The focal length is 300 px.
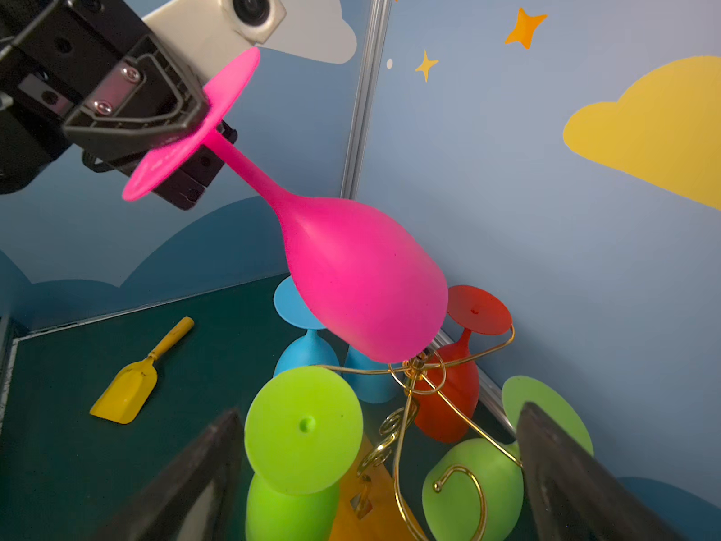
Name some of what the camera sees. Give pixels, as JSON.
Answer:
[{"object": "wine glass rack", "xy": [421, 374]}]

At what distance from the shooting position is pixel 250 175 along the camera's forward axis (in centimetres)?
14.3

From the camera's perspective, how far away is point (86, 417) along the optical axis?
0.53m

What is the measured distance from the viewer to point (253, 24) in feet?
0.64

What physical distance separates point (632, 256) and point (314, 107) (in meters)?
0.69

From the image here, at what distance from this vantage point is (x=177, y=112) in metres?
0.14

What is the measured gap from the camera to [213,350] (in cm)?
66.3

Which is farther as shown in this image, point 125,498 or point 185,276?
point 185,276

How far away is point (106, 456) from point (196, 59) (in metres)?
0.56

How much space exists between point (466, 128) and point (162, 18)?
540 mm

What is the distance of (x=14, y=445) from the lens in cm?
48.5

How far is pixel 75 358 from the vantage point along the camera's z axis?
0.60m

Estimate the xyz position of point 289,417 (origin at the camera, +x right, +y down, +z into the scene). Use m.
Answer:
(-0.049, 0.093, 0.216)

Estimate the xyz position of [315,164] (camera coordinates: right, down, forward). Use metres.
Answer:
(-0.120, -0.272, 0.820)

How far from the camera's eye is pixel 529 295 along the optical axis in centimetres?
54.4

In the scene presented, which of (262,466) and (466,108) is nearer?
(262,466)

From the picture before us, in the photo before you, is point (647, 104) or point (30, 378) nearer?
point (647, 104)

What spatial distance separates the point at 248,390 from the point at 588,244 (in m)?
0.64
